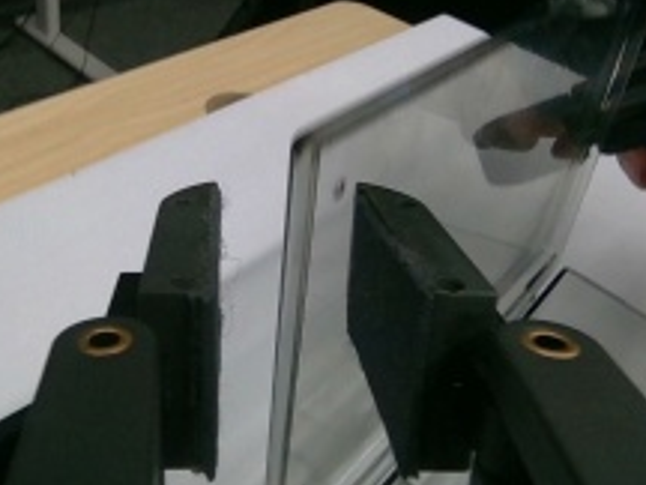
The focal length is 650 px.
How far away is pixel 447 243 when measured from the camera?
3.44 inches

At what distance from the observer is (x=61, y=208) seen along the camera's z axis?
12.20 inches

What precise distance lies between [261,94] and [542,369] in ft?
1.261

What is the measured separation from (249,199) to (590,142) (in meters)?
0.169

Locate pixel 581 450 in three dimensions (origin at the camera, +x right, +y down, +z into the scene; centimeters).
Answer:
(2.1, 1.7, 5.9)

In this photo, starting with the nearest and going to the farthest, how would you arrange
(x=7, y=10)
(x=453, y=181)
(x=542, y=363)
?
(x=542, y=363), (x=453, y=181), (x=7, y=10)

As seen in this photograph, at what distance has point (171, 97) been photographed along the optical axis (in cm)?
44.6

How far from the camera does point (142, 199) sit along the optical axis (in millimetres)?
329

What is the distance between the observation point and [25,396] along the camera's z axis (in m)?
0.234

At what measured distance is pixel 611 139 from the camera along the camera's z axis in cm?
25.8

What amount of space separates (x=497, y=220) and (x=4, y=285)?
0.201 m

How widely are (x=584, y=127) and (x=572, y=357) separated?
18.6 centimetres

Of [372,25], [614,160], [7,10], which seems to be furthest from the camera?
[7,10]

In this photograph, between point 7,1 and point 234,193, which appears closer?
point 234,193

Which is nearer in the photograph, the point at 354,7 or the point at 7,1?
the point at 354,7

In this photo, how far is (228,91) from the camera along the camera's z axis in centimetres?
46.6

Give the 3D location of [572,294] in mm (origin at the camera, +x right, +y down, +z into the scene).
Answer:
(101, 21, 286)

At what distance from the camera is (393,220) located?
94 mm

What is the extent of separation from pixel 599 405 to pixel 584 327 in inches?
9.41

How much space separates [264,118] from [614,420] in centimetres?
36.7

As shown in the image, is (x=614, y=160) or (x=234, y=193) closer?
(x=234, y=193)

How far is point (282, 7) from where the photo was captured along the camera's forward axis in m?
1.528

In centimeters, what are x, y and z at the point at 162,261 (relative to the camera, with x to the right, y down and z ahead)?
(-2.0, 0.2, 8.0)
